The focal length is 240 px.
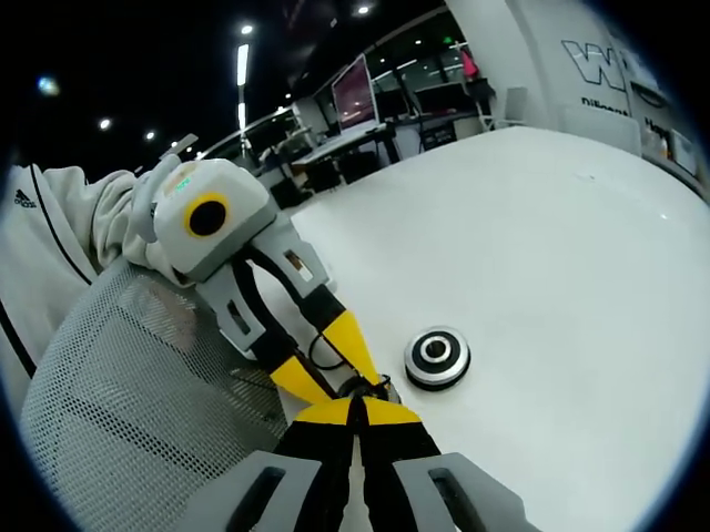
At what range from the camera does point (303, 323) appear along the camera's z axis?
0.764 ft

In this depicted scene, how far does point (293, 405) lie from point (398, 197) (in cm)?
35.5

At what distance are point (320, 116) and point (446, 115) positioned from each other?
10.909 ft

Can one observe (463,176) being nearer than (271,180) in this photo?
Yes

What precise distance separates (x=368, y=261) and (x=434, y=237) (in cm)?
8.2

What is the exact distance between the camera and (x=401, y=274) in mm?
235

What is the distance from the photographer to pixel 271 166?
10.652 ft

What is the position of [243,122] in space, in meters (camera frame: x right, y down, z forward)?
(-2.352, -3.296, 3.559)

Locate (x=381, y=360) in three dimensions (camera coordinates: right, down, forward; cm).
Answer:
(1.7, 5.9, 16.9)

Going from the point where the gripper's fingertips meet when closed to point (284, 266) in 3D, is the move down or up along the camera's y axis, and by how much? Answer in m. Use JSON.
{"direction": "up", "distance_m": 0.072}

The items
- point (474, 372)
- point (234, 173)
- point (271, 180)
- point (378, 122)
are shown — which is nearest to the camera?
point (234, 173)

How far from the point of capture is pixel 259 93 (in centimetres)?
303.4

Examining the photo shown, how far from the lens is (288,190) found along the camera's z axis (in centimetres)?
346.9

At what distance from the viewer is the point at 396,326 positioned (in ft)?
0.618

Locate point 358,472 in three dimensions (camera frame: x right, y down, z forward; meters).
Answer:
(0.000, 0.116, 0.109)

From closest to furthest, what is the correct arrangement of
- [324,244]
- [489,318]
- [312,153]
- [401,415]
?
[401,415] < [489,318] < [324,244] < [312,153]

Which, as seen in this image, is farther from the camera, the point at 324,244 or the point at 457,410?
the point at 324,244

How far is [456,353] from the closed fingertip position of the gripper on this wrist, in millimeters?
60

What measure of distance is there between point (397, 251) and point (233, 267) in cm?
18.1

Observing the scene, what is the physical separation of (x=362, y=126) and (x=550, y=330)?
0.736 metres

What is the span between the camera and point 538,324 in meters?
0.136

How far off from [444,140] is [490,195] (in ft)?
6.554

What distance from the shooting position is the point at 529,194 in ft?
0.864

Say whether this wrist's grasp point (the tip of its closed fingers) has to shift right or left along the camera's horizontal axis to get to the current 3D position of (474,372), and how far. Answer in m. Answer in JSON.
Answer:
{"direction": "right", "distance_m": 0.073}

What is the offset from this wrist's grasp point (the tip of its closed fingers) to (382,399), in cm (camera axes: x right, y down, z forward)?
(1.0, 0.7, 0.0)

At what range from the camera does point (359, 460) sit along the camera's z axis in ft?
0.376

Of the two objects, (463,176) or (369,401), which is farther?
(463,176)
